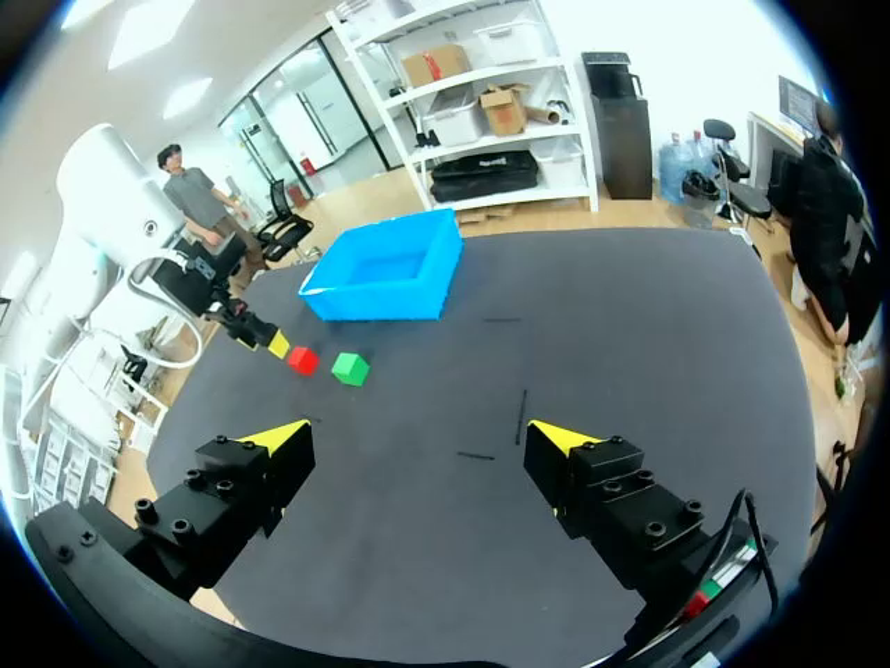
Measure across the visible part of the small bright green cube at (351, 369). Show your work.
Real size: about 4.4 cm
Edges: (335, 361), (366, 376)
Apparent size = sqrt((366 - 335)^2 + (376 - 361)^2) = 34 px
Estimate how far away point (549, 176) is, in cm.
146.9
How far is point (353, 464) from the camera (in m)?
0.29
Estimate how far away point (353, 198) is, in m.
3.12
